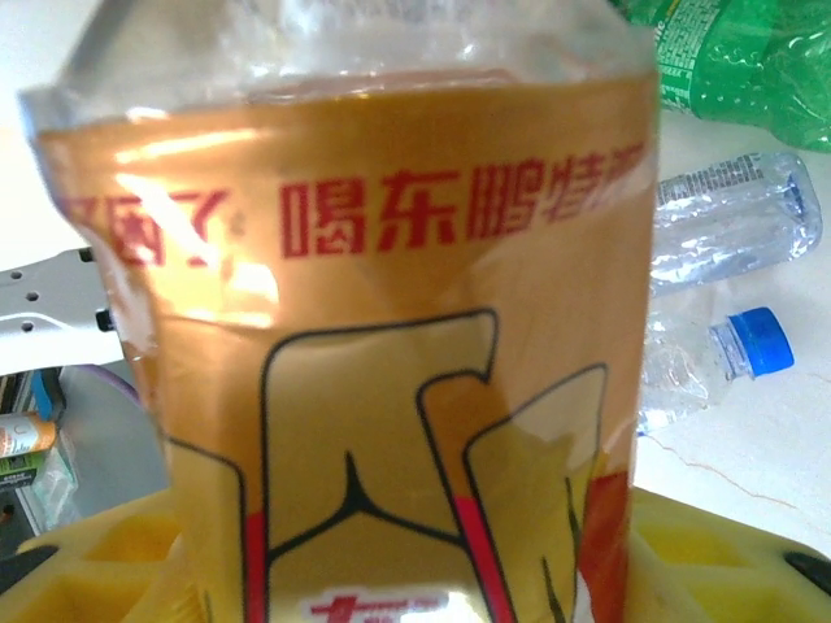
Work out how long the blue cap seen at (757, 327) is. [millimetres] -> 28 millimetres.
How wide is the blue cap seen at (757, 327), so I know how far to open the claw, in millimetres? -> 17 millimetres.
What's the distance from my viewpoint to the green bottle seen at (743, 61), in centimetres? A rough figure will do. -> 21 centimetres.
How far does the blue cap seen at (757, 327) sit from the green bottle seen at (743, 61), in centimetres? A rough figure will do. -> 11 centimetres.
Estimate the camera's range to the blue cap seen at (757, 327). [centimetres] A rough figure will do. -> 23 centimetres.
